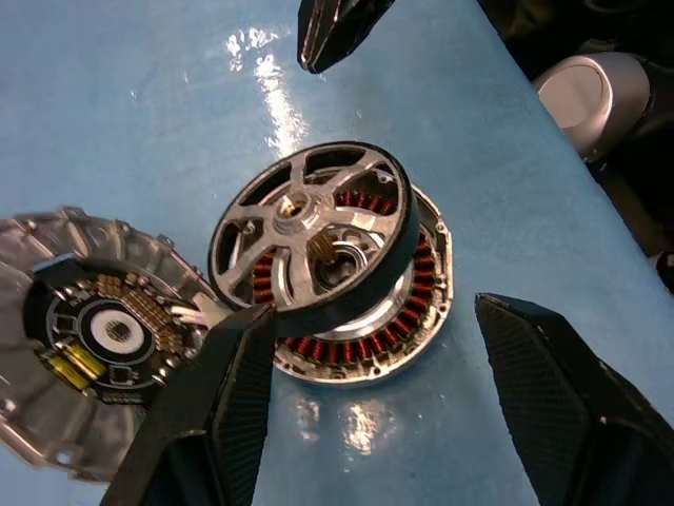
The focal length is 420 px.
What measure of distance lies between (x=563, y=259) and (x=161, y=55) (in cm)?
24.9

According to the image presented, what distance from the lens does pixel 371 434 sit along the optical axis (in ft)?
0.544

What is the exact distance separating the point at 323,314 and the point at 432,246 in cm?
6.0

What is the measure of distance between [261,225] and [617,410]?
11.6 centimetres

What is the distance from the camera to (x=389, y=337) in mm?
150

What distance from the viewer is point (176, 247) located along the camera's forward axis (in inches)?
7.98

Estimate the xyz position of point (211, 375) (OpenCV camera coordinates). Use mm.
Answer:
(-22, 21, 72)

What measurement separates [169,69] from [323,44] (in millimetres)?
147

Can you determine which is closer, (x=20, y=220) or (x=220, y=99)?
(x=20, y=220)

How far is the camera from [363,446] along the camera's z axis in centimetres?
16.5

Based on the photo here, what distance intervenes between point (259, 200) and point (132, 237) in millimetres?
48

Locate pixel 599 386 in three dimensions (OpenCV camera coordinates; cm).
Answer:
(4.2, 2.1, 6.6)

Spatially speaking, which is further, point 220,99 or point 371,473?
point 220,99

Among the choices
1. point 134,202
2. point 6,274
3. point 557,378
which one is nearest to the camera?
point 557,378

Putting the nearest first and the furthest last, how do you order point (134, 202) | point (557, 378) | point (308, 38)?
point (557, 378)
point (308, 38)
point (134, 202)

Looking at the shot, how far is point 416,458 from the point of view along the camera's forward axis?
162 mm

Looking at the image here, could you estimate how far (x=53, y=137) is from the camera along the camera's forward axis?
231 millimetres

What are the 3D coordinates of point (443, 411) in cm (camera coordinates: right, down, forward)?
(4.2, 6.2, 16.7)

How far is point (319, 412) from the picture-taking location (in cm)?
17.0

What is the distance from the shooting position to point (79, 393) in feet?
0.348

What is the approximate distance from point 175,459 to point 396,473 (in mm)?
123

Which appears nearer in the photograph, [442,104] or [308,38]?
[308,38]

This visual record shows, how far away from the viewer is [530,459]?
0.267ft
